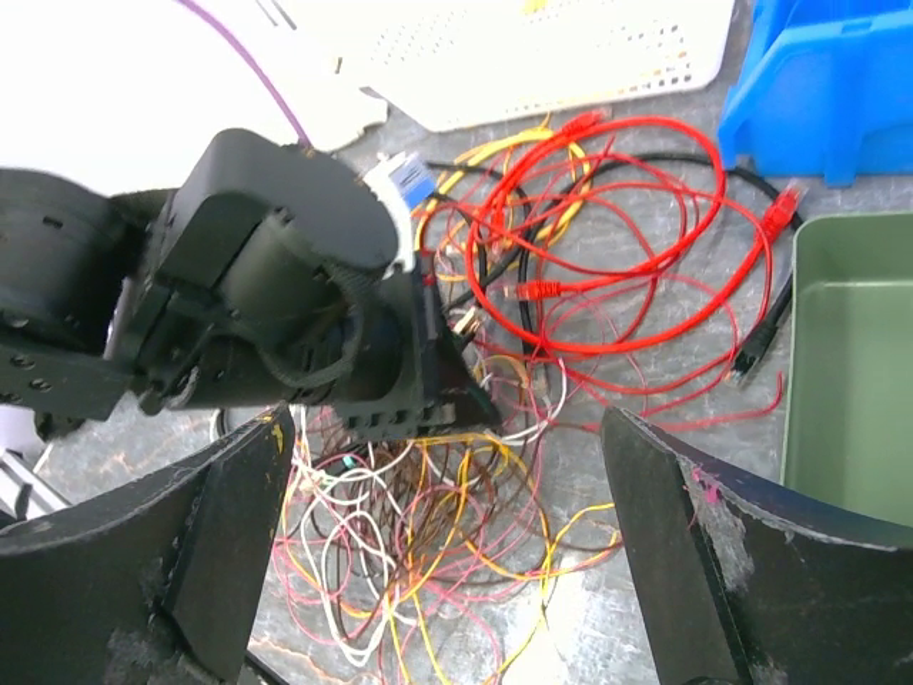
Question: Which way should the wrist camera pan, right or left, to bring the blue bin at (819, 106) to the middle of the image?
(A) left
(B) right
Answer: (B) right

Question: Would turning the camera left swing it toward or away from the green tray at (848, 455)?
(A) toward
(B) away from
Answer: (B) away from

